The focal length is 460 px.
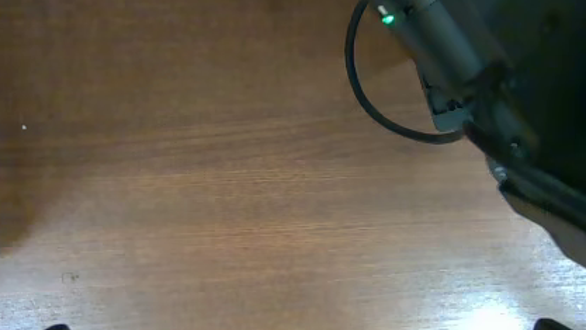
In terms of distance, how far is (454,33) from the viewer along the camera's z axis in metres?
0.17

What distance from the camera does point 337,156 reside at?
38.5 cm

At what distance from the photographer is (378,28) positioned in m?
0.37

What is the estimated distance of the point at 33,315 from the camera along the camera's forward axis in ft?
1.27

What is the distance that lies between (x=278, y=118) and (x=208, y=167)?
7.1cm

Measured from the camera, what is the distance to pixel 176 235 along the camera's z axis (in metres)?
0.39

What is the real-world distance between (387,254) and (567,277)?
17.6 cm

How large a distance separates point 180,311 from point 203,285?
3.1cm

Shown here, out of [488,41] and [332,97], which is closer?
[488,41]

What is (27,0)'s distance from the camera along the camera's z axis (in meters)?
0.36

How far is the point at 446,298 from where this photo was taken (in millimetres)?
407

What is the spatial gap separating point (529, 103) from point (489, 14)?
35 millimetres

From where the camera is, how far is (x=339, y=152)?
385 millimetres

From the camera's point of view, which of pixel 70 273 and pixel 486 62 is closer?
pixel 486 62

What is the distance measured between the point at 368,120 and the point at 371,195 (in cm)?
6.5

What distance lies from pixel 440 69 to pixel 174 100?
0.24 metres

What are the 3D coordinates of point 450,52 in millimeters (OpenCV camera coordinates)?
(60, -42, 173)

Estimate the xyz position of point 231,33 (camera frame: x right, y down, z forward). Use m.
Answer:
(-0.049, -0.104, 0.368)

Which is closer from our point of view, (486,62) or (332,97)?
(486,62)

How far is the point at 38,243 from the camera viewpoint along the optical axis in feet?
1.25

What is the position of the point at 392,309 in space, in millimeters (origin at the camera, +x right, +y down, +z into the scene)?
(91, 131, 406)
